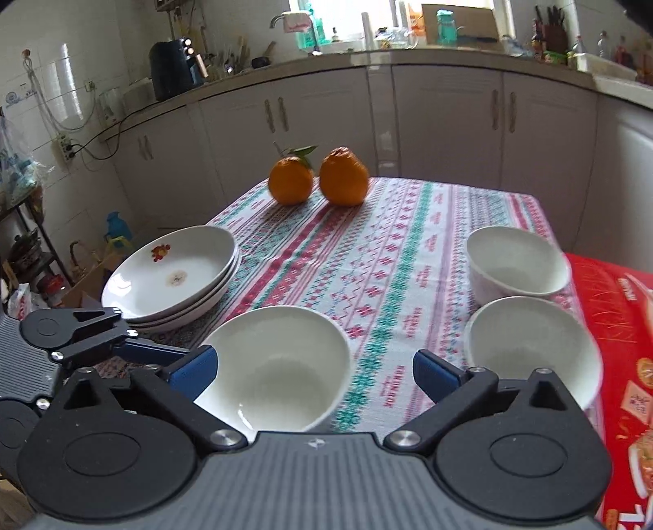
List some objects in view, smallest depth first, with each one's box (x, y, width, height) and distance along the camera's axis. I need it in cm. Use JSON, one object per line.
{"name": "white bowl", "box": [463, 297, 139, 113], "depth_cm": 19.9}
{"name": "white bowl", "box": [195, 306, 158, 135], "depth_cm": 23.2}
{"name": "white bowl", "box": [466, 226, 105, 79], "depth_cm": 27.5}
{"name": "white plate", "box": [129, 253, 113, 80], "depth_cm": 28.0}
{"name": "white plate", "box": [102, 225, 135, 97], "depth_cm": 36.8}
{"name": "orange fruit", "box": [320, 147, 49, 60], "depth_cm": 43.2}
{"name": "orange fruit", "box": [268, 156, 46, 50], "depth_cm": 47.3}
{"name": "cardboard box", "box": [62, 253, 63, 56], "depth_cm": 89.1}
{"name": "black air fryer", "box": [149, 38, 58, 64], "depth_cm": 103.8}
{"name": "blue plastic bottle", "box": [105, 211, 28, 36], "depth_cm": 142.8}

